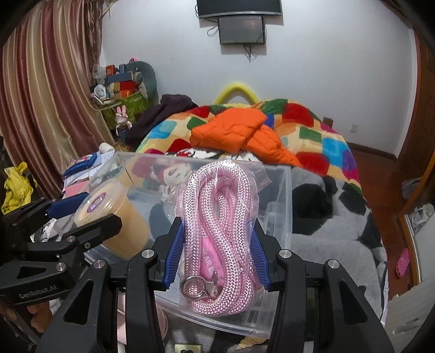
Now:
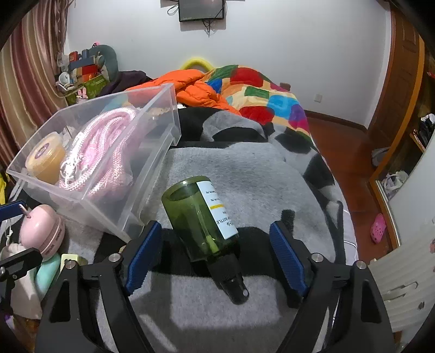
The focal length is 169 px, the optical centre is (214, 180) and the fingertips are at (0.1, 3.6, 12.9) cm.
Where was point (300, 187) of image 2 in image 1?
[372, 268]
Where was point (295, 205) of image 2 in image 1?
[367, 282]
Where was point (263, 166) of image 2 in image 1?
[353, 255]
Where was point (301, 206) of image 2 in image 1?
[370, 282]
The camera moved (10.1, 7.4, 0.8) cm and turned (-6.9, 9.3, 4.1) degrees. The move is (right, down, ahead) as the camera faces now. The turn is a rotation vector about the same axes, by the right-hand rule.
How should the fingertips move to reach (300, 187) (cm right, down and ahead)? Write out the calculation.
Match in image 1: (372, 268)
Lens distortion: too large to triangulate
Depth ~ 15.0 cm
Right of the camera ~ 8.5 cm
Down from the camera ~ 0.7 cm
From the fingertips = (right, down, depth) - fingertips = (8.5, 0.7, 15.0) - (0.1, 3.6, 12.9) = (8.4, -2.9, 2.1) cm
Would closing now pinch that exact spot? no
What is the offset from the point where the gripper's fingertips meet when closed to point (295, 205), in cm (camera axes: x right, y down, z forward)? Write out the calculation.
Match in image 1: (367, 282)
Lens distortion: too large to triangulate
Depth ~ 14.5 cm
Right of the camera ~ 7.8 cm
Down from the camera ~ 2.4 cm
From the fingertips = (right, down, depth) - fingertips = (7.8, 2.4, 14.5) - (0.1, 3.6, 12.9) = (7.7, -1.2, 1.6) cm
Would closing now pinch that exact spot? no
